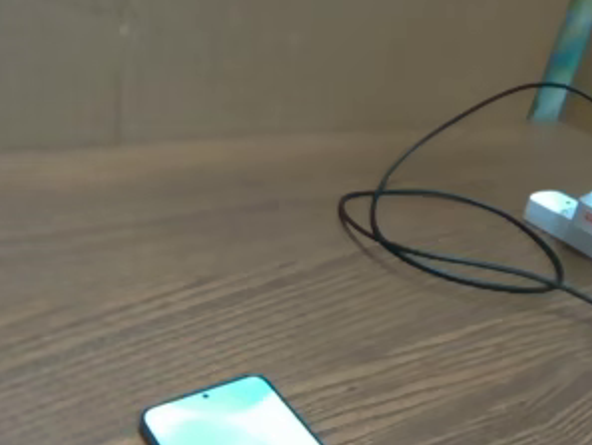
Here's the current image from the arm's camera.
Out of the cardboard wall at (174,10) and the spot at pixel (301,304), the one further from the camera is the cardboard wall at (174,10).
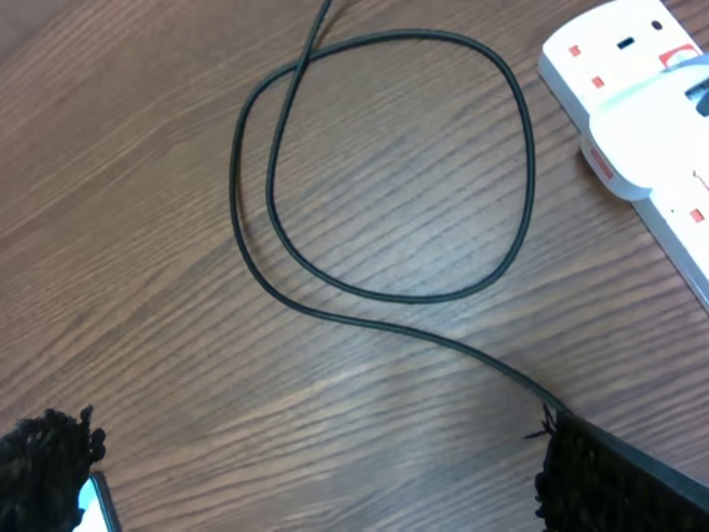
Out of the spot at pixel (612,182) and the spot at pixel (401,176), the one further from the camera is the spot at pixel (401,176).
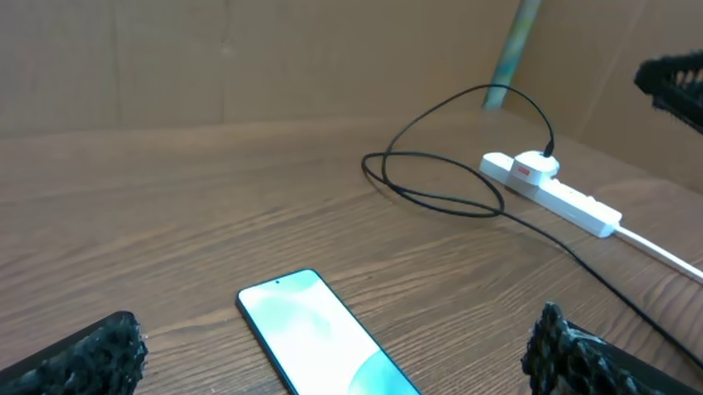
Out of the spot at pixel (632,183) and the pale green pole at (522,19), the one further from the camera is the pale green pole at (522,19).
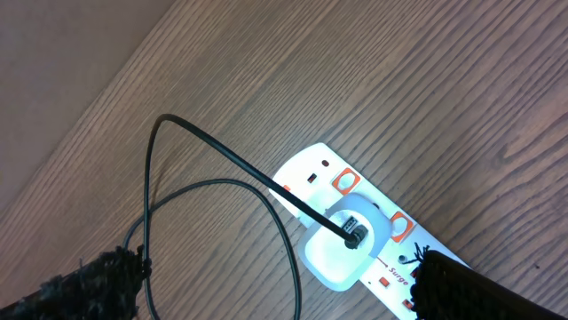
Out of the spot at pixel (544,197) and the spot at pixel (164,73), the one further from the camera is the spot at pixel (164,73).
